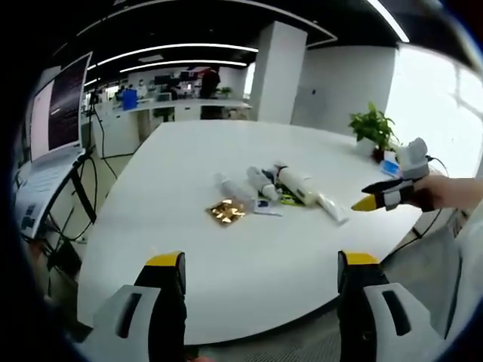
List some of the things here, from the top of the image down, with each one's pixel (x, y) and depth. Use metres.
green potted plant: [373, 130]; 0.773 m
blue box: [390, 168]; 0.695 m
white bottle: [257, 179]; 0.391 m
white bottle: [299, 186]; 0.381 m
white bottle: [229, 187]; 0.356 m
green packet: [287, 197]; 0.389 m
gold foil packet: [226, 212]; 0.319 m
white tube: [337, 213]; 0.346 m

